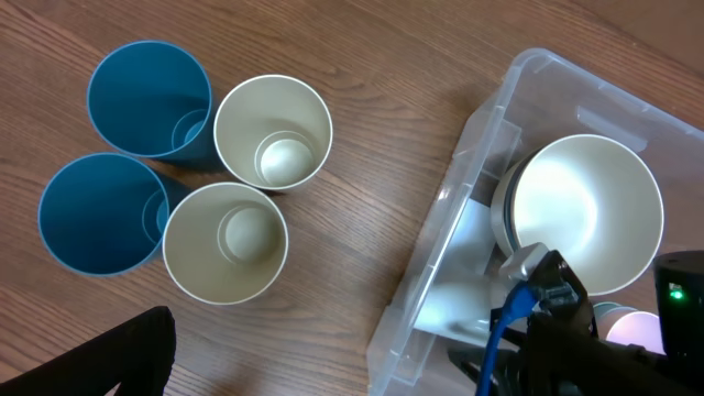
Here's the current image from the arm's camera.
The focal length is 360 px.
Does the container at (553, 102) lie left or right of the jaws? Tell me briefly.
It's right for the container.
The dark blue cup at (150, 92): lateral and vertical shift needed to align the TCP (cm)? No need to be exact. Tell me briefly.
Shift 19 cm to the left and 2 cm up.
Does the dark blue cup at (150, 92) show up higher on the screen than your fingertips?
Yes.
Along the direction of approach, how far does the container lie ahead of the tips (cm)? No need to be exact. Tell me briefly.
Estimated 33 cm.
